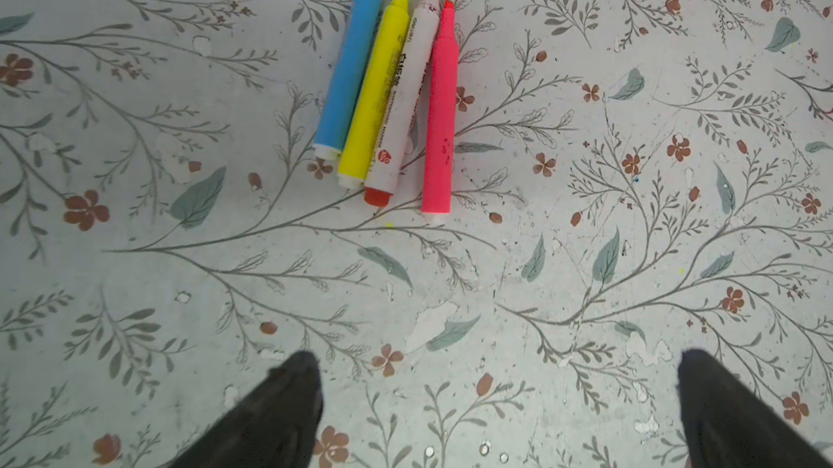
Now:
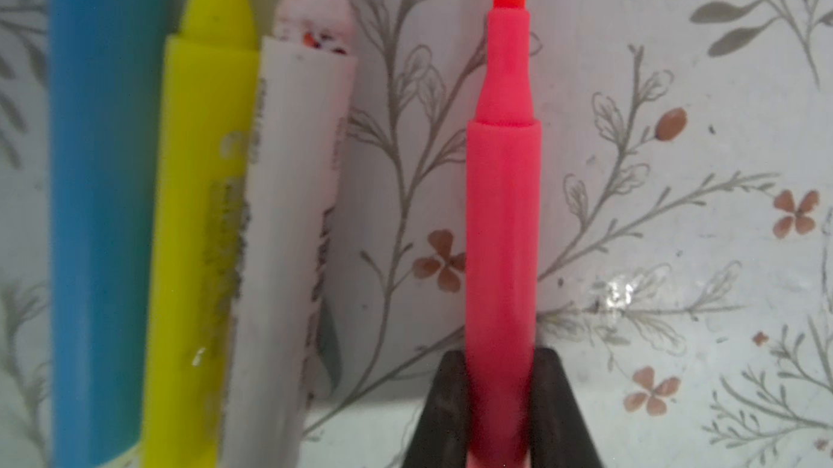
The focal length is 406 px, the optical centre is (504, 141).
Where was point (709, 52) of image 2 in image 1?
[553, 34]
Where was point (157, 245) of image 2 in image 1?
[372, 66]
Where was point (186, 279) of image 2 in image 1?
[380, 77]
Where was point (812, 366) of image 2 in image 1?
[610, 159]
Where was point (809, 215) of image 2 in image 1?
[597, 94]
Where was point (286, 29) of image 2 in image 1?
[424, 6]
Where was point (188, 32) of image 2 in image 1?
[393, 5]
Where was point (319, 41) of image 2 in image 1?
[433, 9]
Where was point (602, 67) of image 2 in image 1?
[517, 35]
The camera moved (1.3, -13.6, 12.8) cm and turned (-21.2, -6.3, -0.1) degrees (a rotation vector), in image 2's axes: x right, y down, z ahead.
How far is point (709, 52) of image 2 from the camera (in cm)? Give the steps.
Same point in image 1: (553, 34)
Lens distortion: small
Without the rotation = (553, 34) rotated by (21.2, 6.3, 0.1) degrees = (614, -159)
Shift in y = -159 - 52 = -211 px
Pixels from centre = -159 - 141 = -300 px
Depth = (focal length · move down - pixels from centre · move ahead) / shift = (406 · (-13.6) - (-300) · 12.8) / (-211) = (-5521.6 - (-3840)) / (-211) = -1681.6 / (-211) = 8.0 cm
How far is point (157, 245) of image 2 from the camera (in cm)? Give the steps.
Same point in image 1: (372, 66)
Lens distortion: small
Without the rotation = (372, 66) rotated by (21.2, 6.3, 0.1) degrees = (405, -104)
Shift in y = -104 - 245 = -349 px
Pixels from centre = -104 - 141 = -245 px
Depth = (focal length · move down - pixels from centre · move ahead) / shift = (406 · (-13.6) - (-245) · 12.8) / (-349) = (-5521.6 - (-3136)) / (-349) = -2385.6 / (-349) = 6.8 cm
